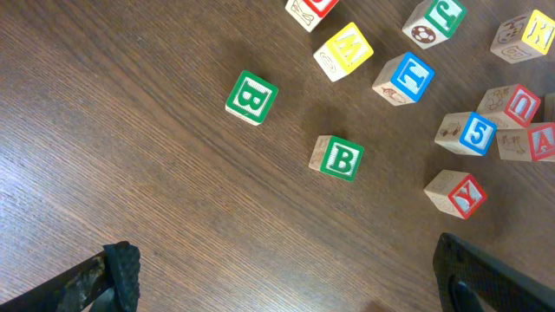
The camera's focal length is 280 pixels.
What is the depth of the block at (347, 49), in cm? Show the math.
Physical size ≈ 4.0 cm
Endpoints: (323, 69), (364, 36)
Apparent size = √((364 − 323)² + (69 − 36)²) = 53 px
Distance from the camera = focal length × physical size / apparent size = 280 × 4.0 / 53 = 21.1 cm
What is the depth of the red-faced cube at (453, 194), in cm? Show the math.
Physical size ≈ 4.3 cm
Endpoints: (439, 209), (472, 176)
Apparent size = √((472 − 439)² + (209 − 176)²) = 47 px
Distance from the camera = focal length × physical size / apparent size = 280 × 4.3 / 47 = 25.6 cm
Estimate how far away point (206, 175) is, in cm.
23.2
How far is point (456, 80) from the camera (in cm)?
26.8
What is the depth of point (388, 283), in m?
0.269
